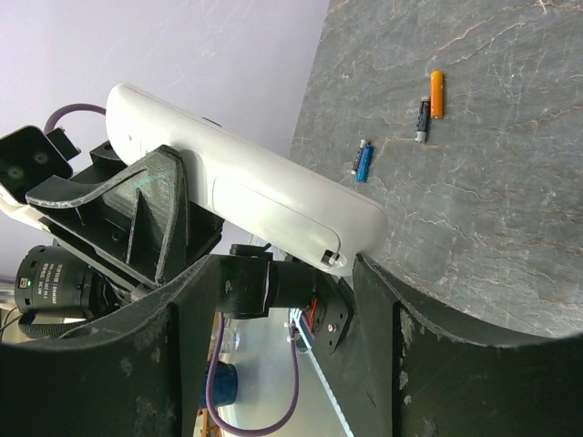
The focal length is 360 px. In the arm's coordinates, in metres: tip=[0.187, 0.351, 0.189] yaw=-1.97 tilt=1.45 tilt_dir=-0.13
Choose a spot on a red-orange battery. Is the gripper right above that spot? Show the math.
Red-orange battery: at (435, 111)
Going straight down, the gripper lands at: (319, 266)
Offset right in the picture ≈ -0.043 m, after correcting for the viewing angle (in raw pixels, the point is right of the landing spot)
Offset up in the picture ≈ 0.167 m
Picture right, in the arm's axes = (cos(yaw), sin(yaw)) = (cos(-1.97), sin(-1.97)) = (-0.389, -0.921)
Picture up, in the arm's axes = (-sin(yaw), cos(yaw)) = (0.921, -0.389)
Move = offset right × picture right + offset up × picture up = -0.043 × (-0.389, -0.921) + 0.167 × (0.921, -0.389) = (0.171, -0.025) m
Target = tip + move = (0.187, 0.351) + (0.171, -0.025) = (0.358, 0.326) m
Distance to move = √(0.171² + (-0.025)²) = 0.173 m
Lined up (within 0.02 m)? 0.173 ≥ 0.02, so no
